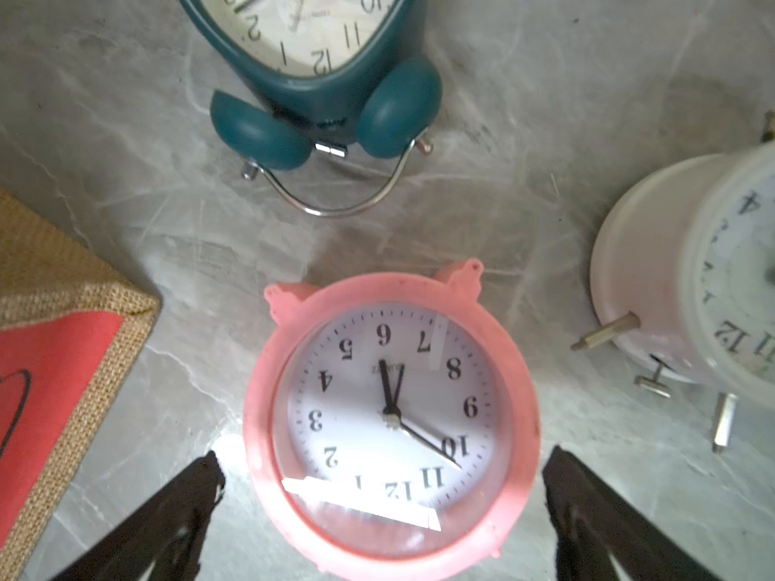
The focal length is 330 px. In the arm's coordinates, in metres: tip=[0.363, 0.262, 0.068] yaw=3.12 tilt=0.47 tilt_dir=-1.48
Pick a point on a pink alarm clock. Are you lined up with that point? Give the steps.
Pink alarm clock: pixel (390, 417)
Spot straight below the gripper: (379, 438)
Offset right in the image ≈ 0.004 m
Offset up in the image ≈ 0.007 m
Image right, in the arm's axes = (cos(yaw), sin(yaw)) = (cos(3.12), sin(3.12)) = (-1.000, 0.022)
Image up, in the arm's axes = (-sin(yaw), cos(yaw)) = (-0.022, -1.000)
Move = offset right × image right + offset up × image up = 0.004 × (-1.000, 0.022) + 0.007 × (-0.022, -1.000) = (-0.004, -0.007) m
Target = tip + move = (0.363, 0.262) + (-0.004, -0.007) = (0.359, 0.255) m
Length of the move = √((-0.004)² + (-0.007)²) = 0.008 m
Lined up (within 0.02 m)? 0.008 < 0.02, so yes
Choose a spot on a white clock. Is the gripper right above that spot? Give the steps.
White clock: pixel (716, 271)
Spot straight below the gripper: (379, 438)
Offset right in the image ≈ 0.114 m
Offset up in the image ≈ 0.057 m
Image right, in the arm's axes = (cos(yaw), sin(yaw)) = (cos(3.12), sin(3.12)) = (-1.000, 0.022)
Image up, in the arm's axes = (-sin(yaw), cos(yaw)) = (-0.022, -1.000)
Move = offset right × image right + offset up × image up = 0.114 × (-1.000, 0.022) + 0.057 × (-0.022, -1.000) = (-0.115, -0.054) m
Target = tip + move = (0.363, 0.262) + (-0.115, -0.054) = (0.248, 0.208) m
Length of the move = √((-0.115)² + (-0.054)²) = 0.127 m
Lined up (within 0.02 m)? 0.127 ≥ 0.02, so no
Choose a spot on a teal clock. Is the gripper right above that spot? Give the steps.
Teal clock: pixel (328, 75)
Spot straight below the gripper: (379, 438)
Offset right in the image ≈ -0.015 m
Offset up in the image ≈ 0.111 m
Image right, in the arm's axes = (cos(yaw), sin(yaw)) = (cos(3.12), sin(3.12)) = (-1.000, 0.022)
Image up, in the arm's axes = (-sin(yaw), cos(yaw)) = (-0.022, -1.000)
Move = offset right × image right + offset up × image up = -0.015 × (-1.000, 0.022) + 0.111 × (-0.022, -1.000) = (0.013, -0.111) m
Target = tip + move = (0.363, 0.262) + (0.013, -0.111) = (0.376, 0.151) m
Length of the move = √(0.013² + (-0.111)²) = 0.112 m
Lined up (within 0.02 m)? 0.112 ≥ 0.02, so no
